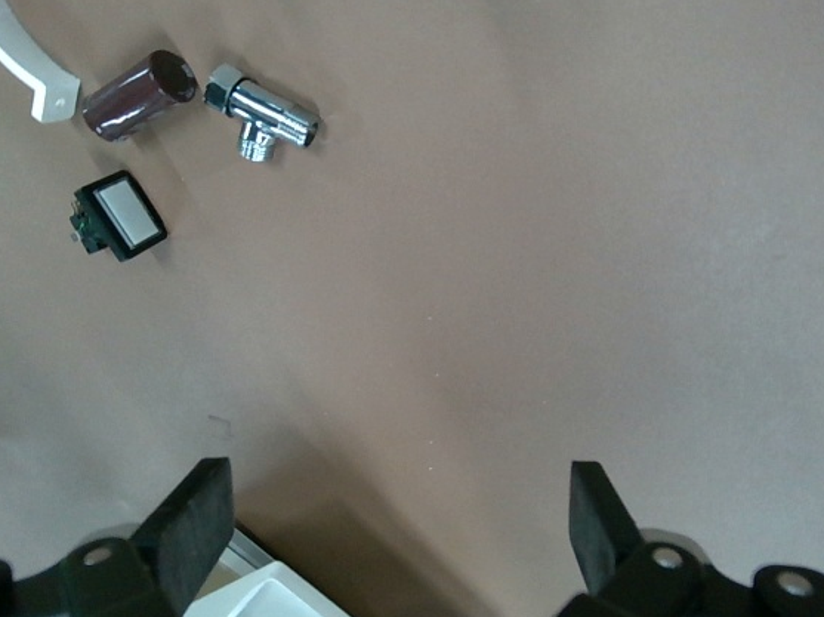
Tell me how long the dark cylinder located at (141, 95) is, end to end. Roughly 6.6 centimetres.
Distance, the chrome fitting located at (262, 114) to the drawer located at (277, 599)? Roughly 29.8 centimetres.
